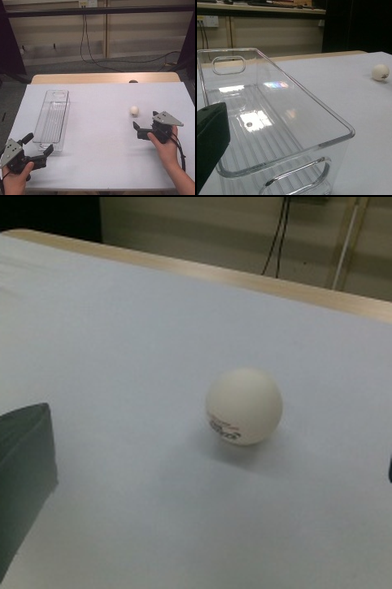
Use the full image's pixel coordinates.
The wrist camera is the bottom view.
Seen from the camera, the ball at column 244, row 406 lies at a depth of 0.172 m.
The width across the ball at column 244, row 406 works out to 0.038 m.
